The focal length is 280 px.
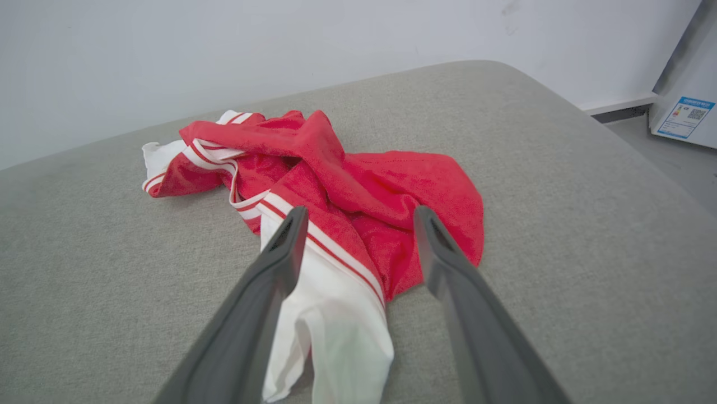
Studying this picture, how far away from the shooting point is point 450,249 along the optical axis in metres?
0.086

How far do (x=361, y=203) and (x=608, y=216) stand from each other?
0.200 metres

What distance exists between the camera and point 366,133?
320mm

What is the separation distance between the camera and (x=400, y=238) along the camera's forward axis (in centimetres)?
20.8

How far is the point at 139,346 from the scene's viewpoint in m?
0.192

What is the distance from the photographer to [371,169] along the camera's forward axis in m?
0.248

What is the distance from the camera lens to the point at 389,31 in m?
0.559

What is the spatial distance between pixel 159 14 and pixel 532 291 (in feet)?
2.280

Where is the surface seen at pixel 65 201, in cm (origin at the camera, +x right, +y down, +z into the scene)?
(-35.7, 0.2, 32.1)

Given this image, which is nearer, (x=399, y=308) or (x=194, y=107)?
(x=399, y=308)

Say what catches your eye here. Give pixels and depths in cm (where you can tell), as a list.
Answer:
- garment (347,190): 21.0 cm
- blue label (686,114)

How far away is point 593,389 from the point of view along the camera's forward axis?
0.145 metres

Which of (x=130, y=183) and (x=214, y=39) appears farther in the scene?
(x=214, y=39)

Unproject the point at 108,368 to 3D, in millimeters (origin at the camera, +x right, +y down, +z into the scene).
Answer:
(-178, 121, 186)

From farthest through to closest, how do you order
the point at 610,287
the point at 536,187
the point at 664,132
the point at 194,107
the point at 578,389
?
the point at 664,132 > the point at 194,107 > the point at 536,187 > the point at 610,287 > the point at 578,389

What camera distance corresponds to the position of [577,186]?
237 mm

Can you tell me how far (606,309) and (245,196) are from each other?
279 mm

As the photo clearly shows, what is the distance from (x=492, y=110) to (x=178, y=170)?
1.123ft
